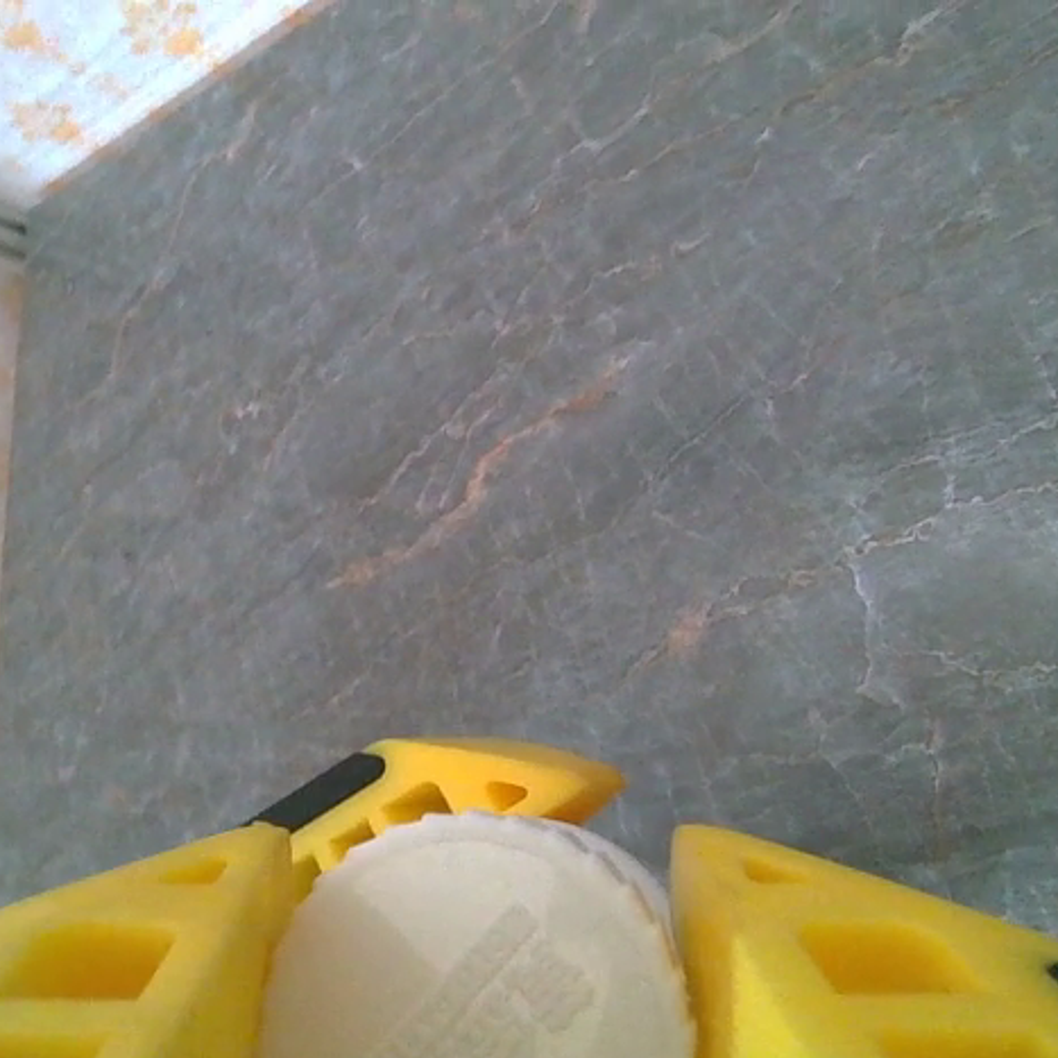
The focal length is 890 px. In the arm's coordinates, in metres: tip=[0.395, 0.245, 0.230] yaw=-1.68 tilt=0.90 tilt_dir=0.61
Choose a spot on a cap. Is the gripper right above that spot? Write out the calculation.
Cap: pixel (476, 963)
Where the gripper would land: (488, 869)
Error right in the picture ≈ 0.010 m
Error up in the picture ≈ -0.005 m
Picture right, in the arm's axes = (cos(yaw), sin(yaw)) = (cos(-1.68), sin(-1.68)) = (-0.109, -0.994)
Picture up, in the arm's axes = (-sin(yaw), cos(yaw)) = (0.994, -0.109)
Move = error right × picture right + error up × picture up = 0.010 × (-0.109, -0.994) + (-0.005) × (0.994, -0.109) = (-0.006, -0.009) m
Target = tip + move = (0.395, 0.245) + (-0.006, -0.009) = (0.389, 0.236) m
Length of the move = √((-0.006)² + (-0.009)²) = 0.011 m
Lined up (within 0.02 m)? 0.011 < 0.02, so yes
